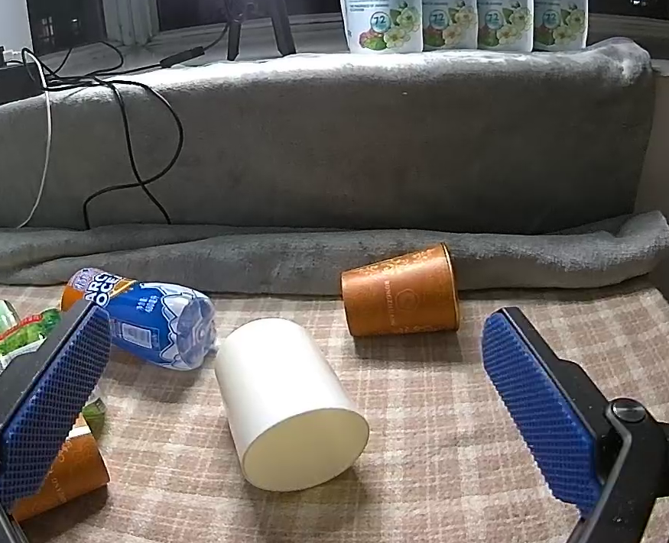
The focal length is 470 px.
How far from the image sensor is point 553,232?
0.437 m

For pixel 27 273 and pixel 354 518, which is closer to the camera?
pixel 354 518

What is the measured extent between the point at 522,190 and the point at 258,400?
31.1cm

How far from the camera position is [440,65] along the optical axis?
1.205 ft

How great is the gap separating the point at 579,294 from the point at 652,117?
0.185 meters

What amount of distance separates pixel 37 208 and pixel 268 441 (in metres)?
0.413

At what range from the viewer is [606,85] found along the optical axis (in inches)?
13.87

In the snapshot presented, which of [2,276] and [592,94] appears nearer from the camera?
[592,94]

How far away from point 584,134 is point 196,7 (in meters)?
1.051

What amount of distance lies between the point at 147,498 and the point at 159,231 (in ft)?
0.900

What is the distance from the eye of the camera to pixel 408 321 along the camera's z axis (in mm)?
349

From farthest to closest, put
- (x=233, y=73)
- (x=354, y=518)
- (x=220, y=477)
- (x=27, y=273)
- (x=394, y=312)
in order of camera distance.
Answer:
1. (x=27, y=273)
2. (x=233, y=73)
3. (x=394, y=312)
4. (x=220, y=477)
5. (x=354, y=518)

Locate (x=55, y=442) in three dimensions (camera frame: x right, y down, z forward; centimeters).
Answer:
(-5.5, 3.9, 8.1)

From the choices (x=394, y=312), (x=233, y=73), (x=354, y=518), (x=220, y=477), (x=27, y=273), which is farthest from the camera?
(x=27, y=273)

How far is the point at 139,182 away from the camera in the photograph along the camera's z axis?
0.423 metres

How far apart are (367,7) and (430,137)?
0.174 metres

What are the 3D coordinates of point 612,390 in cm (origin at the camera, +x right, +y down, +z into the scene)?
(20.2, 9.6, 29.5)

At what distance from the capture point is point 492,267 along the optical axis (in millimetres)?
394

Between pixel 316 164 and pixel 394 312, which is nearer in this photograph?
pixel 394 312

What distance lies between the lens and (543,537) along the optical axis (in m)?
0.215

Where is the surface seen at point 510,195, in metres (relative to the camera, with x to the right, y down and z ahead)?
(0.166, -0.066, 0.419)

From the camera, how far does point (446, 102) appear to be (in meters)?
0.376

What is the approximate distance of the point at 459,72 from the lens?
36.5 centimetres
